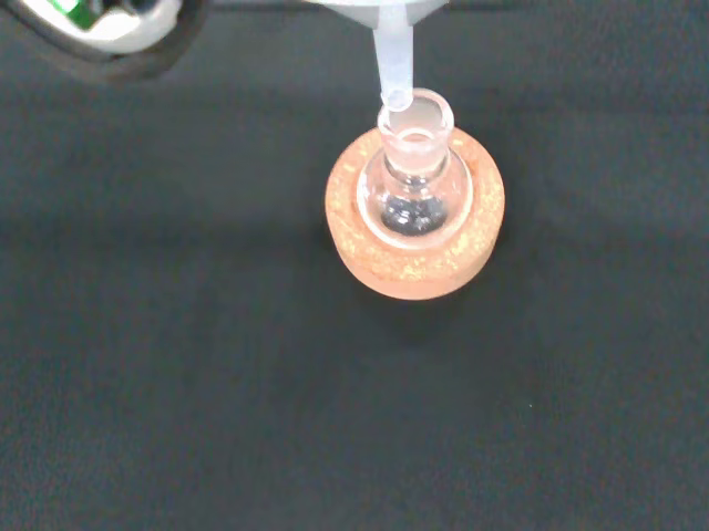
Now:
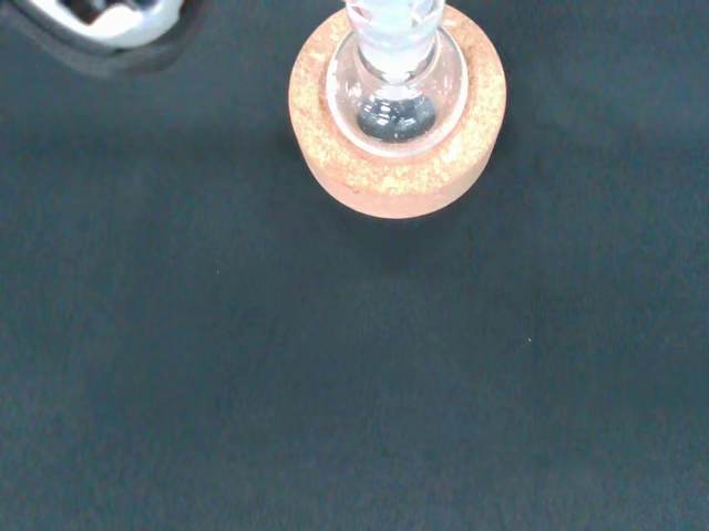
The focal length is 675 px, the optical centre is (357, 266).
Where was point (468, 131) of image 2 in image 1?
[473, 228]
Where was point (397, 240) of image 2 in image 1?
[415, 319]
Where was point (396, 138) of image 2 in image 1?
[414, 234]
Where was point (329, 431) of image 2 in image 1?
[357, 486]
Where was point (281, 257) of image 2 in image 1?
[316, 332]
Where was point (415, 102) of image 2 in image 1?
[430, 204]
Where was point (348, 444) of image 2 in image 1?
[373, 497]
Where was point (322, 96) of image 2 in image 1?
[353, 200]
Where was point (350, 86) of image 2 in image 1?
[377, 192]
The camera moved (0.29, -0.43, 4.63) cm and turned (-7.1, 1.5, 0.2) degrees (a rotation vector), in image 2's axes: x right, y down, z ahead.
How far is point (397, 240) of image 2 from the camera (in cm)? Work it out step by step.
In image 1: (415, 319)
Lens distortion: small
Corrected for the turn = (415, 319) rotated by (7.1, -1.5, -0.2) degrees = (397, 235)
Parallax in y = 235 - 240 = -5 px, too small to triangulate
Estimated depth ≈ 26.2 cm
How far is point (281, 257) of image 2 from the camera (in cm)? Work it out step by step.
In image 1: (316, 332)
Lens distortion: small
Corrected for the turn = (316, 332) rotated by (7.1, -1.5, -0.2) degrees = (299, 248)
Parallax in x = 299 - 281 = 18 px
Pixels from centre = 299 - 357 = -58 px
Depth = (focal length * move right - pixels from centre * move ahead) / parallax = (675 * 0.29 - (-58) * 4.63) / 18 = (195.75 - (-268.54)) / 18 = 464.29 / 18 = 25.8 cm
